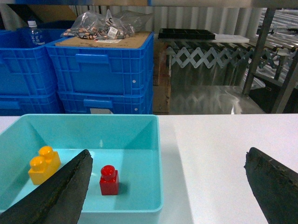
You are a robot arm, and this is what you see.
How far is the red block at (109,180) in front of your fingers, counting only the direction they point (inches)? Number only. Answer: 6.3
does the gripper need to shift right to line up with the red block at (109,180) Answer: no
